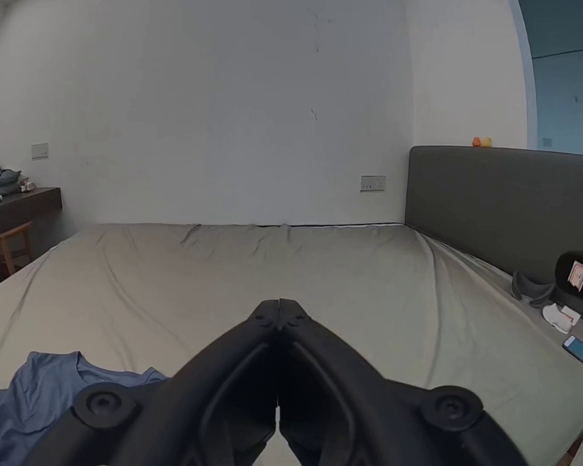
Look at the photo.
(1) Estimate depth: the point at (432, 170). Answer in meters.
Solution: 1.247 meters from the camera.
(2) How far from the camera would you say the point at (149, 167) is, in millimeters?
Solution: The depth is 1234 millimeters.
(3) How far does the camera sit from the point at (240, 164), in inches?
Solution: 52.3 inches or so.
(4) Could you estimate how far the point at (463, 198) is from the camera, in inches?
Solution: I'd estimate 40.7 inches.
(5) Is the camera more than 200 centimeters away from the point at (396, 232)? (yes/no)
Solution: No.
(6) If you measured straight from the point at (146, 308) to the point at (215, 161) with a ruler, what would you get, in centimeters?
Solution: I get 90.5 centimeters.
